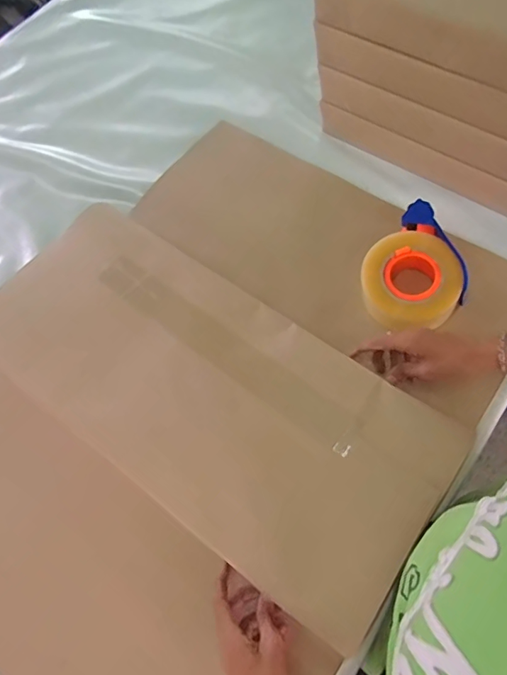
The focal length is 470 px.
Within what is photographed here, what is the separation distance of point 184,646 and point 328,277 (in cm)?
44.7

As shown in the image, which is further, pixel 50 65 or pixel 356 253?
pixel 50 65

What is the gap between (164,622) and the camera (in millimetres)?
540

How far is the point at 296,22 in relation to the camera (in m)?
0.816

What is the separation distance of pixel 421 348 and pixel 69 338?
450 millimetres

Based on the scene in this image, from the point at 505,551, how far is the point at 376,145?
0.605 meters

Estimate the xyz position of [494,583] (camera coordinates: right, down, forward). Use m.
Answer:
(0.143, 0.144, 0.273)

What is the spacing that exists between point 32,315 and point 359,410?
45.0 cm

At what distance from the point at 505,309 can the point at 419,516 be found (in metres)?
0.292

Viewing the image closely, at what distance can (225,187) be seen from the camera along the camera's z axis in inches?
26.78

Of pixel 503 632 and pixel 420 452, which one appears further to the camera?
pixel 420 452

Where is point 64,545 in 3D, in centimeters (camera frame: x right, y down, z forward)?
(-19.8, 22.2, 56.6)

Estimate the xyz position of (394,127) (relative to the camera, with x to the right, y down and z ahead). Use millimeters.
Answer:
(210, -311, 656)

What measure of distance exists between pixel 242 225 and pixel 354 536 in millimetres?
415

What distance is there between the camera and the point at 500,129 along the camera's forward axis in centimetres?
54.3

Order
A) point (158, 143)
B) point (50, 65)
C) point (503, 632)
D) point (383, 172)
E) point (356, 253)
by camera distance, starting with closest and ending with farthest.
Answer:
point (503, 632) → point (356, 253) → point (383, 172) → point (158, 143) → point (50, 65)

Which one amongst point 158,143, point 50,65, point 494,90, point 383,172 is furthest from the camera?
point 50,65

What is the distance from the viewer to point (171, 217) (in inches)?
28.27

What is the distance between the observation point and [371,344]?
56.6cm

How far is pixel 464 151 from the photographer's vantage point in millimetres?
609

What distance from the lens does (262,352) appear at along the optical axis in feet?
1.917

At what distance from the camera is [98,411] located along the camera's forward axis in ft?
1.998
